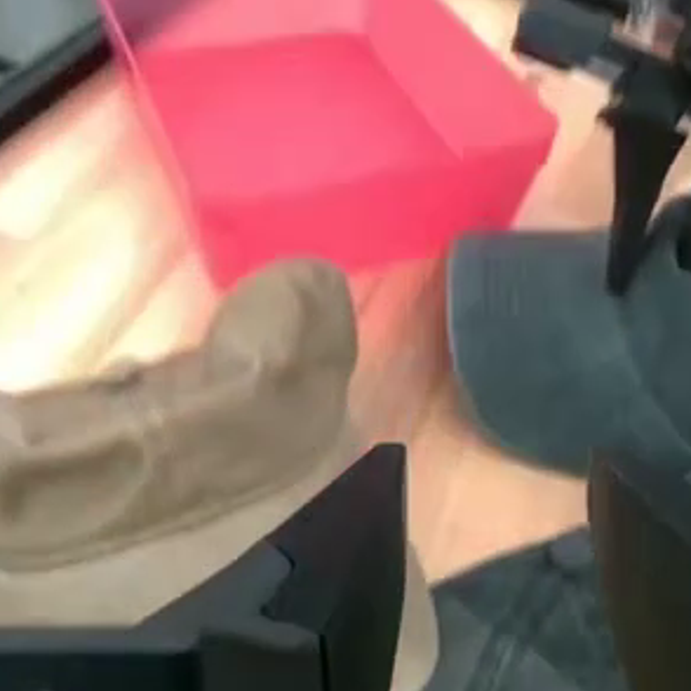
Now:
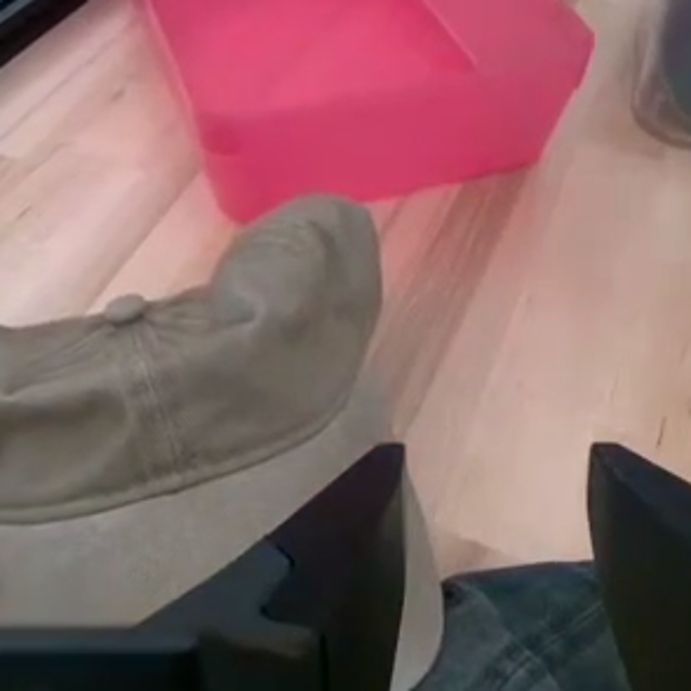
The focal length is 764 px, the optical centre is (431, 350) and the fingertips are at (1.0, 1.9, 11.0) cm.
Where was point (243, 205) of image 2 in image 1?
[235, 277]
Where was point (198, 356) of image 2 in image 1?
[204, 403]
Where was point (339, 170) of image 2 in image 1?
[324, 243]
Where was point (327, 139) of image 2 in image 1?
[314, 219]
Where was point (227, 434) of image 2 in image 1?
[233, 474]
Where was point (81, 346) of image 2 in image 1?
[87, 404]
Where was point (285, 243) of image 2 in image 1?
[274, 302]
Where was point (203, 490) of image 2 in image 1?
[214, 527]
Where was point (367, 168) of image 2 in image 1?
[351, 240]
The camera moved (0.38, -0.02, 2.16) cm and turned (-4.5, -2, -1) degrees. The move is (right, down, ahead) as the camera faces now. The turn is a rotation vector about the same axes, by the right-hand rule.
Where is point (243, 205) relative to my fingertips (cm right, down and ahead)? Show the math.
Match in image 1: (235, 277)
Lens distortion: small
Without the rotation = (235, 277) rotated by (4.5, 2, 1) degrees = (263, 214)
Parallax in x = 263 - 243 = 20 px
Pixels from centre = 263 - 431 = -168 px
Depth = (focal length × move right - pixels from centre × move ahead) / parallax = (764 × 0.38 - (-168) × 2.16) / 20 = (290.32 - (-362.88)) / 20 = 653.2 / 20 = 32.7 cm
Right of the camera = (x - centre x) × depth / focal length = (243 - 431) × 32.7 / 764 = -8.0 cm
Down from the camera = (y - centre y) × depth / focal length = (205 - 350) × 32.7 / 764 = -6.2 cm
From the fingertips = (right, down, depth) - fingertips = (-8.0, -6.2, 32.7) - (1.0, 1.9, 11.0) = (-9.0, -8.1, 21.7) cm
Is that point where the fingertips would close? no
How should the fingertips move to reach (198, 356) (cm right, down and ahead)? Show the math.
Match in image 1: (204, 403)
Lens distortion: small
Without the rotation = (204, 403) rotated by (4.5, 2, 1) degrees = (233, 339)
Parallax in x = 233 - 198 = 35 px
Pixels from centre = 233 - 431 = -198 px
Depth = (focal length × move right - pixels from centre × move ahead) / parallax = (764 × 0.38 - (-198) × 2.16) / 35 = (290.32 - (-427.68)) / 35 = 718 / 35 = 20.5 cm
Right of the camera = (x - centre x) × depth / focal length = (198 - 431) × 20.5 / 764 = -6.3 cm
Down from the camera = (y - centre y) × depth / focal length = (356 - 350) × 20.5 / 764 = 0.2 cm
From the fingertips = (right, down, depth) - fingertips = (-6.3, 0.2, 20.5) - (1.0, 1.9, 11.0) = (-7.3, -1.7, 9.5) cm
Is that point where the fingertips would close? no
